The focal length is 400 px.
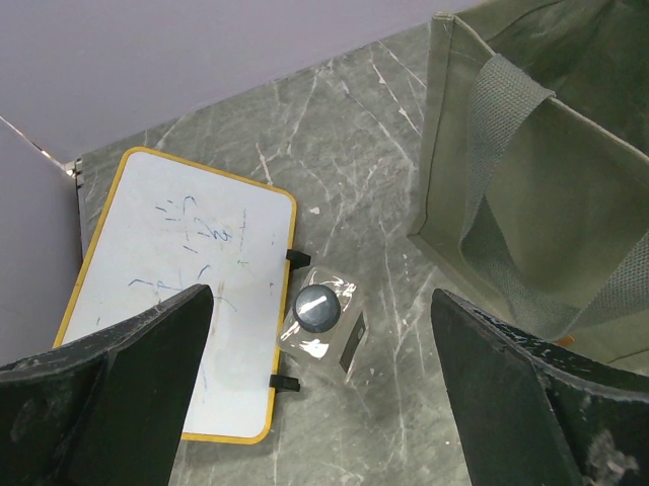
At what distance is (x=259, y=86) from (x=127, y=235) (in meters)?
0.369

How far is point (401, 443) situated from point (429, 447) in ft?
0.093

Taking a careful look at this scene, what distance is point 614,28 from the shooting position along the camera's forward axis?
1.144 ft

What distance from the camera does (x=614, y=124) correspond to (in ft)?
1.310

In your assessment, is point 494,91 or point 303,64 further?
point 303,64

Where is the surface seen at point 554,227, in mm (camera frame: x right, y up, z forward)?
(177, 14, 301)

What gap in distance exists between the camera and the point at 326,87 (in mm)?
637

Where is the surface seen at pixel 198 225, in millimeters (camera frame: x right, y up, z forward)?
(-143, 23, 452)

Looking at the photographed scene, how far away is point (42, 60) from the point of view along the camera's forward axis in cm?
51.4

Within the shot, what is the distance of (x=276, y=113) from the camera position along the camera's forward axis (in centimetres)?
62.8

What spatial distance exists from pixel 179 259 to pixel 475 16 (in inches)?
13.71

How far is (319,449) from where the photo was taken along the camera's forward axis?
0.413 m

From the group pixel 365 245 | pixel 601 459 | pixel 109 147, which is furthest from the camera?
pixel 109 147

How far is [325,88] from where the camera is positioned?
63.6cm

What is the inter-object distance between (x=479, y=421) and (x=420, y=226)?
39.3 cm

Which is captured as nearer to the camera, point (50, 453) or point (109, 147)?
point (50, 453)

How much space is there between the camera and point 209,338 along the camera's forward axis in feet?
1.350

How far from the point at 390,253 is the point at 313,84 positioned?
12.79 inches

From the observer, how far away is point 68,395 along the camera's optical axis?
0.068 meters

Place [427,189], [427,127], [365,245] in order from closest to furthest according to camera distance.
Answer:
[427,127] < [427,189] < [365,245]

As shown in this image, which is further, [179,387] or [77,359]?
[179,387]

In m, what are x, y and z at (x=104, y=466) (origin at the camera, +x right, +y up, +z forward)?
(-0.045, -0.045, 0.081)

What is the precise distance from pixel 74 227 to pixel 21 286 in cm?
17.4
